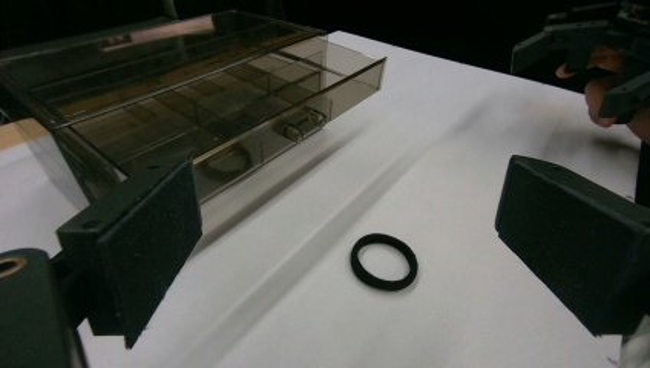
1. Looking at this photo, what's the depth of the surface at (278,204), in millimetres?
287 mm.
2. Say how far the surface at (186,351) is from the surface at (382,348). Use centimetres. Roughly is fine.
11 cm.
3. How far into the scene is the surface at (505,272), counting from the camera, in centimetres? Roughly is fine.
24 cm.
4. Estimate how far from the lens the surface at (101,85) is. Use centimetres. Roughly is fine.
29 cm.
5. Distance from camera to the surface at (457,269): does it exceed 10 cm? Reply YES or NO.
YES.
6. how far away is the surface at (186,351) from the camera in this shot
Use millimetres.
191 mm.
